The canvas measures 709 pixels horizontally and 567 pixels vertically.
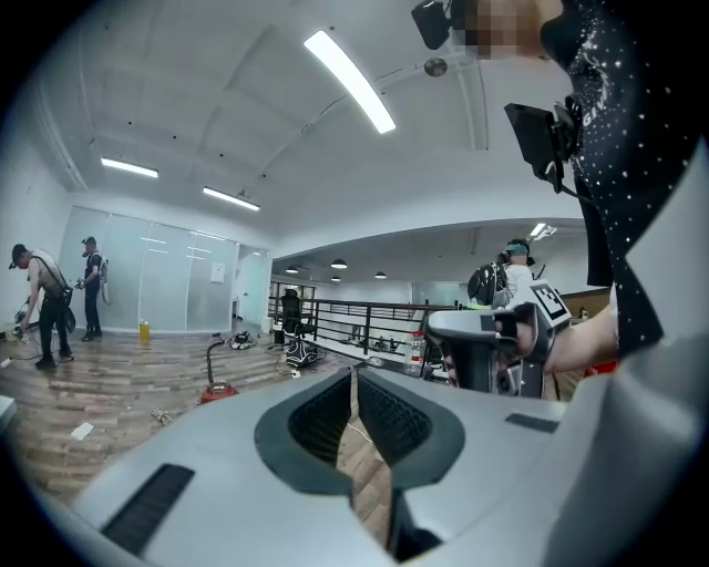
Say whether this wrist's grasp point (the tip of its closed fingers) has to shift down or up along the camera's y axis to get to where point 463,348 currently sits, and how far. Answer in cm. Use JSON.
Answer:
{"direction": "down", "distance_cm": 2.3}

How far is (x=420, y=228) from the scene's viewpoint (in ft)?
8.260

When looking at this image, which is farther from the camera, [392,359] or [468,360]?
[392,359]

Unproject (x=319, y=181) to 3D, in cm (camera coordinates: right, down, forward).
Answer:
(-86.2, -257.2, 367.7)

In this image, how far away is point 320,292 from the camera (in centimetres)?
821.8

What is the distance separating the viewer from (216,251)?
142.60 inches

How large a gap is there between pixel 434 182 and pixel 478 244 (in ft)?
15.428

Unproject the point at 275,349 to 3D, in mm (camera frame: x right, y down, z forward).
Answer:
(-1553, 1257, 2979)

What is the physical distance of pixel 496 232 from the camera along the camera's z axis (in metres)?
4.512

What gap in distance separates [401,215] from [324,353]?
2.884 metres

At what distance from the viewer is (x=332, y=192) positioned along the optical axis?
3720mm

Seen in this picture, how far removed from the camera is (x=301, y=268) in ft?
22.820

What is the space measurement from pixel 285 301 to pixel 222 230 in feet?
9.403

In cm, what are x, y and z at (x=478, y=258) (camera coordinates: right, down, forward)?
(538.8, -117.5, 630.1)

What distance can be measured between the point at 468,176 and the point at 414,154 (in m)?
1.145

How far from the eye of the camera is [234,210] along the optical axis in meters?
3.905

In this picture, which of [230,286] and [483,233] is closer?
[230,286]

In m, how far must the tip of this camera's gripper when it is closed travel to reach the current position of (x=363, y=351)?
3.059

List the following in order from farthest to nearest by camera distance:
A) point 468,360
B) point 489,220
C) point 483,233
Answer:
point 483,233 → point 489,220 → point 468,360

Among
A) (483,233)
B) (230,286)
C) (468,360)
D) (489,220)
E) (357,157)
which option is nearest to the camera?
(468,360)

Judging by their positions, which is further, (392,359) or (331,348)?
(331,348)

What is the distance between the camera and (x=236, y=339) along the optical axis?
114.37 inches

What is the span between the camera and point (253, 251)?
488.3cm

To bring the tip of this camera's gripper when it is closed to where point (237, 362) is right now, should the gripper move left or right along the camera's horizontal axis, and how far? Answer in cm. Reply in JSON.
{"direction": "left", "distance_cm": 180.3}

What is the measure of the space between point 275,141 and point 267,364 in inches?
159.09

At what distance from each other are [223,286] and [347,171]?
425.2 cm

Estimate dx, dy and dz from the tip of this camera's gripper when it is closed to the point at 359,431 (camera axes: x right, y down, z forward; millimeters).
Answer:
(33, 1180, 1034)
